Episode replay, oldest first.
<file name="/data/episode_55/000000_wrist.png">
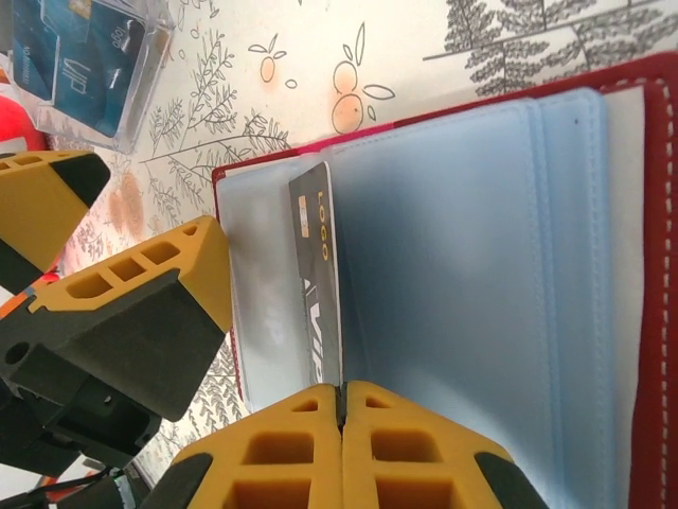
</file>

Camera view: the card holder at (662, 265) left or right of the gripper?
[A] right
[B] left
A

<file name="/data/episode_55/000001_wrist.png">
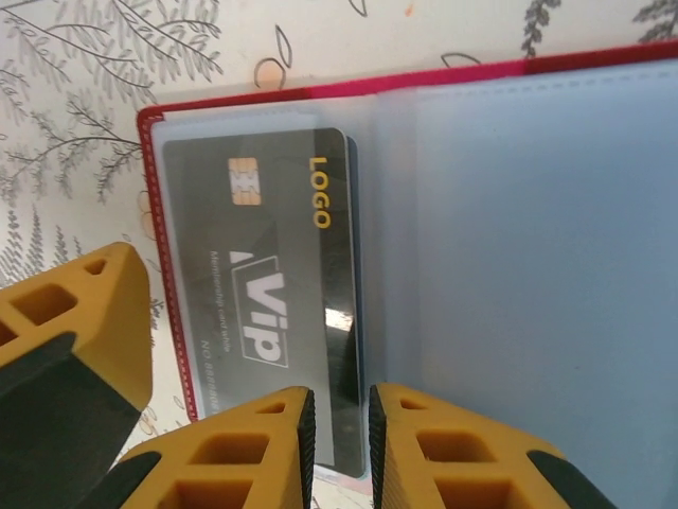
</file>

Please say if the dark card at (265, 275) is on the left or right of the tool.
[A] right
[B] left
B

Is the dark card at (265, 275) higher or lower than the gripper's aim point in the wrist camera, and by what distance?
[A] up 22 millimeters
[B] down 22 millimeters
A

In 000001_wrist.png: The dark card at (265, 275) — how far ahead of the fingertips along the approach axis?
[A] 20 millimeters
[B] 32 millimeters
A

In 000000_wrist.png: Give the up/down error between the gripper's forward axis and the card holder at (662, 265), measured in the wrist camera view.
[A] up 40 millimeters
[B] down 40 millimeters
A

